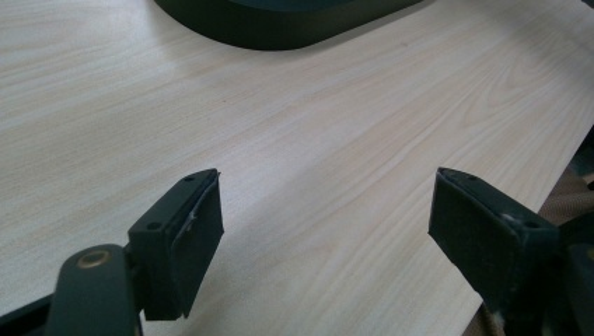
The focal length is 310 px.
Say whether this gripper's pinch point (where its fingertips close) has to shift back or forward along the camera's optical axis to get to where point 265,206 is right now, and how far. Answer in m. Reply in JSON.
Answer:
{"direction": "forward", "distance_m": 0.034}

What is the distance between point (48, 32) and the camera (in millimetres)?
159

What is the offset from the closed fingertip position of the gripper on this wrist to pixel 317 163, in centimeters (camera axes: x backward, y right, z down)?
(-5.4, 0.1, -1.0)

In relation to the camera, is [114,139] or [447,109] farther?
[447,109]

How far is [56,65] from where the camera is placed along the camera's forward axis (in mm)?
152

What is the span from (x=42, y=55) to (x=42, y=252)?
4.02 inches

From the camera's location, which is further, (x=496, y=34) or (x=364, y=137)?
(x=496, y=34)

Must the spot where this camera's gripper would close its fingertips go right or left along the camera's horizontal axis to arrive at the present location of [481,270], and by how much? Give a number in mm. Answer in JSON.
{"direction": "right", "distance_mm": 38}

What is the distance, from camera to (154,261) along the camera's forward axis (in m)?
0.065

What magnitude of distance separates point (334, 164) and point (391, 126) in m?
0.055

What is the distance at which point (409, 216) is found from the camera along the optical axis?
0.546 feet

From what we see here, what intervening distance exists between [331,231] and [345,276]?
0.071ft

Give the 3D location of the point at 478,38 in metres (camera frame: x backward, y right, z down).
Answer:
(-0.283, 0.170, -0.122)

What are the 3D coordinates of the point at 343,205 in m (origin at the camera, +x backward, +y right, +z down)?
(-0.159, 0.024, 0.019)

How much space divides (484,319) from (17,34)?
0.909 feet

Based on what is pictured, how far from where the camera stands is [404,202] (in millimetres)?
171

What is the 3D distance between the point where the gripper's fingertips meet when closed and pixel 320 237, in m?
0.043

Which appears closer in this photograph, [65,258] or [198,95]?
[65,258]

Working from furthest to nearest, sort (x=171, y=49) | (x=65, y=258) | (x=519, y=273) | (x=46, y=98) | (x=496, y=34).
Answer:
(x=496, y=34) > (x=171, y=49) > (x=46, y=98) > (x=65, y=258) > (x=519, y=273)

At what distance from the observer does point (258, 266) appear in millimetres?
133

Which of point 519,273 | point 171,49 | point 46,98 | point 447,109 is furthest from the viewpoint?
point 447,109

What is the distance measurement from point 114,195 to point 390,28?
0.233m

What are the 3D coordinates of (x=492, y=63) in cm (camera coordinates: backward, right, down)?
(-26.9, 17.4, -9.3)

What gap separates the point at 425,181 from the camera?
18.2 centimetres

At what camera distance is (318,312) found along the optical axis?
13.1cm

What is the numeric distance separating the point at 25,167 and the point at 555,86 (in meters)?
0.393

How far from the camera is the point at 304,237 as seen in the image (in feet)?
0.476
